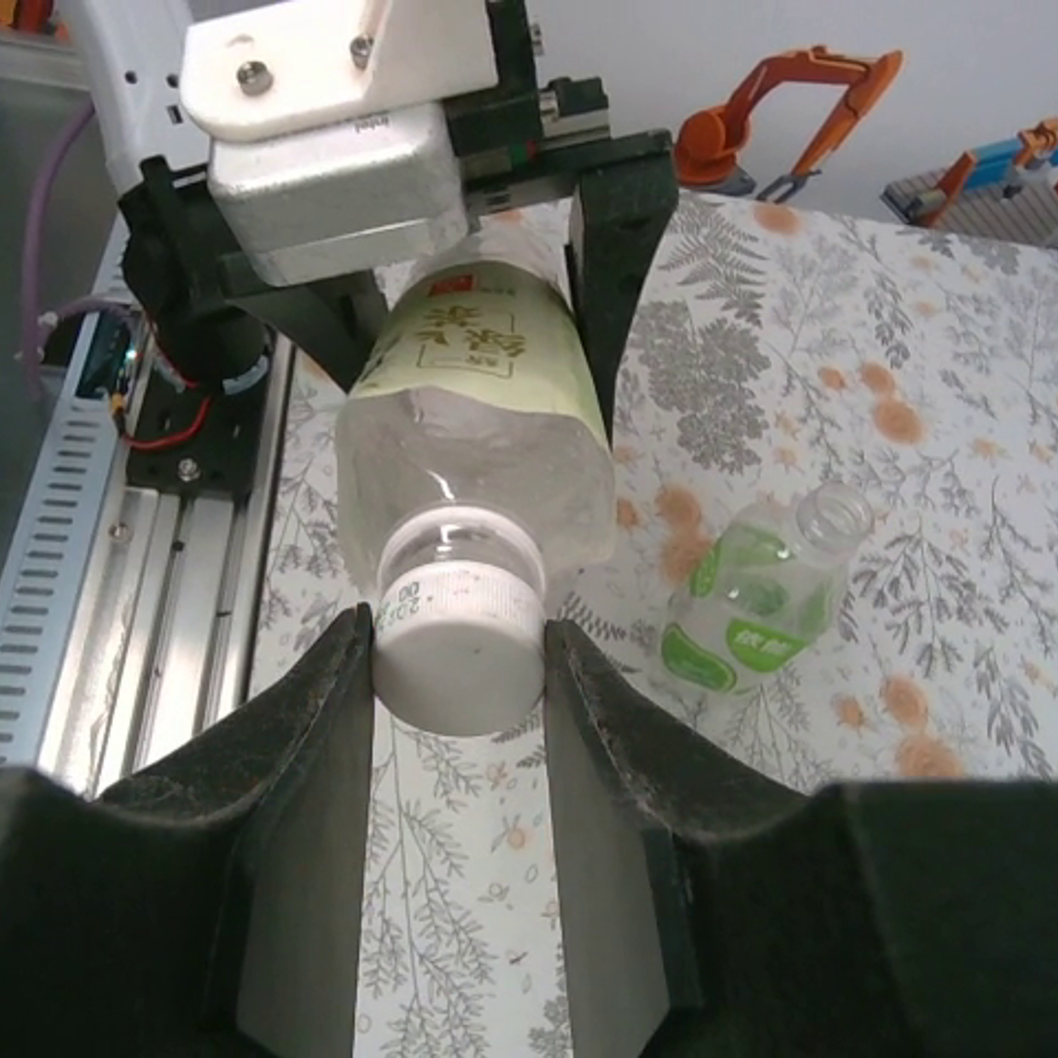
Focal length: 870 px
<question>The green-tinted bottle: how wide? Roughly is fine.</question>
<answer>The breadth of the green-tinted bottle is about 7 cm.</answer>
<question>Estimate the camera's range to the white bottle cap. Roughly is fine.</question>
<answer>The depth of the white bottle cap is 14 cm.</answer>
<question>So how far away from us is the green-tinted bottle in this picture? Roughly is fine.</question>
<answer>The green-tinted bottle has a depth from the camera of 39 cm.</answer>
